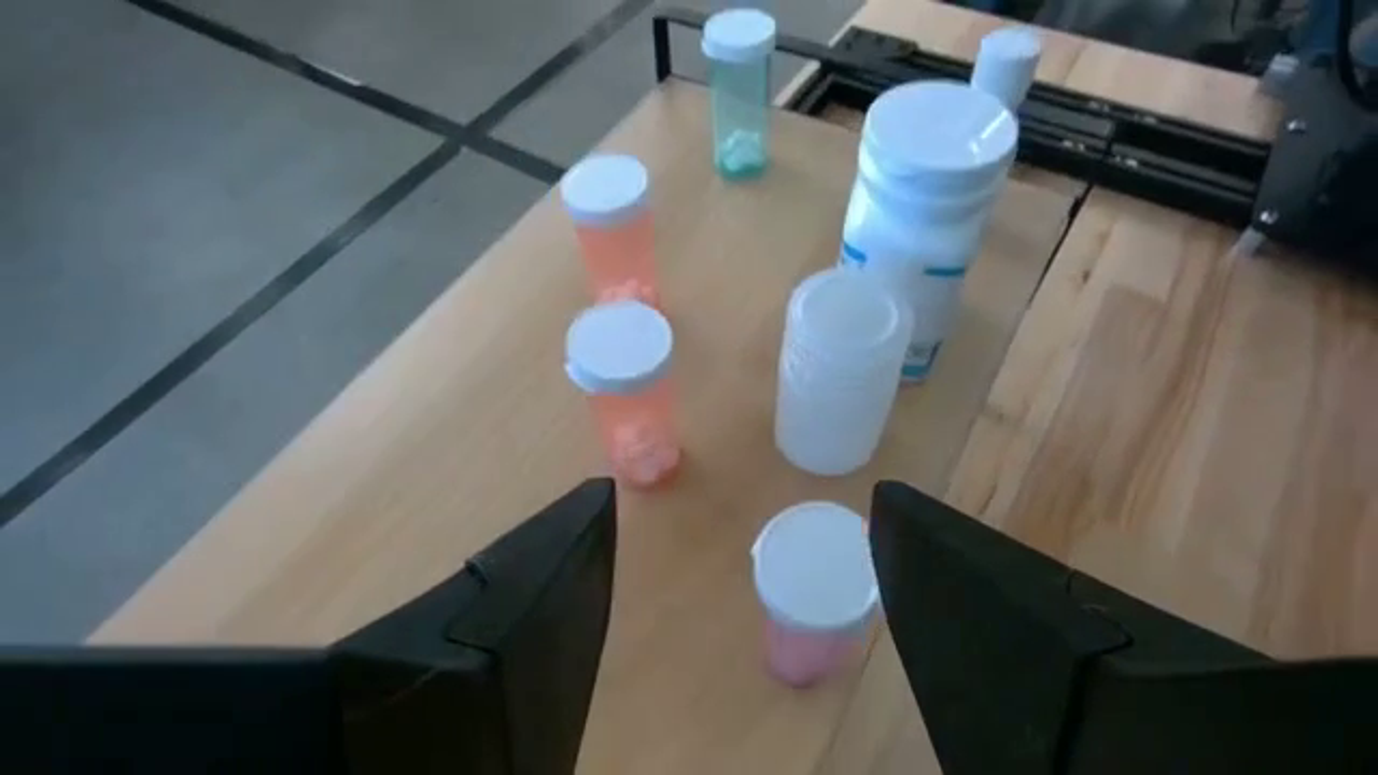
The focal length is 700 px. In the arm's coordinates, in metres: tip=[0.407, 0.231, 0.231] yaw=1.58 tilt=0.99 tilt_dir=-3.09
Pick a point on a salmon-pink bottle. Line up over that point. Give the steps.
Salmon-pink bottle: pixel (619, 341)
Spot straight below the gripper: (758, 601)
Gap right in the image ~ -0.032 m
Gap up in the image ~ 0.066 m
Image right, in the arm's axes = (cos(yaw), sin(yaw)) = (cos(1.58), sin(1.58)) = (-0.009, 1.000)
Image up, in the arm's axes = (-sin(yaw), cos(yaw)) = (-1.000, -0.009)
Move = gap right * image right + gap up * image up = -0.032 * (-0.009, 1.000) + 0.066 * (-1.000, -0.009) = (-0.066, -0.033) m
New position = tip + move = (0.407, 0.231) + (-0.066, -0.033) = (0.341, 0.198) m
Distance to move = sqrt((-0.066)**2 + (-0.033)**2) = 0.074 m
Lined up before the move (within 0.02 m)? 0.074 >= 0.02, so no
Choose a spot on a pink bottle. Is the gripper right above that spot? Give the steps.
Pink bottle: pixel (810, 552)
Spot straight below the gripper: (758, 601)
Gap right in the image ~ 0.011 m
Gap up in the image ~ 0.009 m
Image right, in the arm's axes = (cos(yaw), sin(yaw)) = (cos(1.58), sin(1.58)) = (-0.009, 1.000)
Image up, in the arm's axes = (-sin(yaw), cos(yaw)) = (-1.000, -0.009)
Move = gap right * image right + gap up * image up = 0.011 * (-0.009, 1.000) + 0.009 * (-1.000, -0.009) = (-0.009, 0.011) m
New position = tip + move = (0.407, 0.231) + (-0.009, 0.011) = (0.398, 0.242) m
Distance to move = sqrt((-0.009)**2 + 0.011**2) = 0.014 m
Lined up (within 0.02 m)? 0.014 < 0.02, so yes
